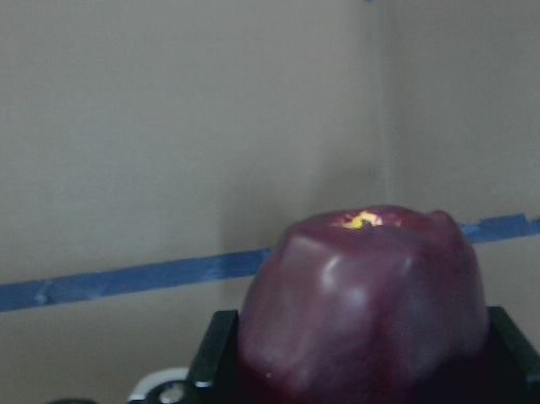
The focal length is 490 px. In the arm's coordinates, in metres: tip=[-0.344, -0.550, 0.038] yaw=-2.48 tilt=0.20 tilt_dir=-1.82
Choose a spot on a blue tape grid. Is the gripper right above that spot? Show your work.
Blue tape grid: at (97, 285)
Where the gripper would land: (356, 328)
Offset right in the picture ≈ -0.090 m
Offset up in the picture ≈ 0.009 m
Picture right, in the arm's axes = (cos(yaw), sin(yaw)) = (cos(-2.48), sin(-2.48)) = (-0.789, -0.614)
Picture up, in the arm's axes = (-sin(yaw), cos(yaw)) = (0.614, -0.789)
Move = offset right * picture right + offset up * picture up = -0.090 * (-0.789, -0.614) + 0.009 * (0.614, -0.789) = (0.077, 0.048) m
Goal = tip + move = (-0.344, -0.550) + (0.077, 0.048) = (-0.267, -0.502) m
Length of the move = sqrt(0.077^2 + 0.048^2) = 0.091 m
Lined up (within 0.02 m)? 0.091 >= 0.02, so no
